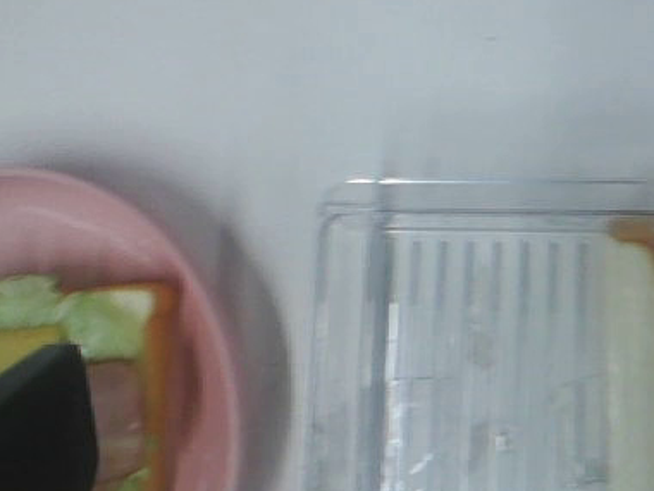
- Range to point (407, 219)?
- 0.347 meters, roughly.
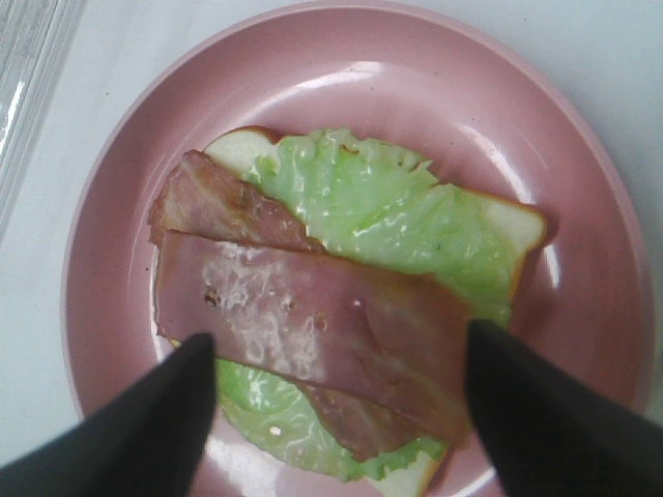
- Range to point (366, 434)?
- 0.166 meters, roughly.
